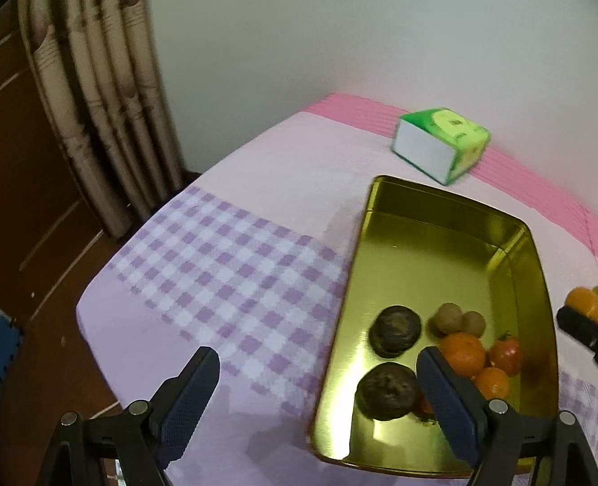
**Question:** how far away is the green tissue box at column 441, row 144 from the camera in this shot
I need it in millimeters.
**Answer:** approximately 298 mm

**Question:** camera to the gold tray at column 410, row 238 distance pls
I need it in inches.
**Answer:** approximately 10 in

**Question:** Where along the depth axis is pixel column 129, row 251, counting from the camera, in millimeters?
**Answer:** approximately 258 mm

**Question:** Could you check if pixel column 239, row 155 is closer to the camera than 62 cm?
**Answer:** yes

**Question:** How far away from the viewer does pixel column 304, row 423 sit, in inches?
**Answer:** approximately 6 in

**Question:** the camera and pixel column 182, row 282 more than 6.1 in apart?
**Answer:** yes

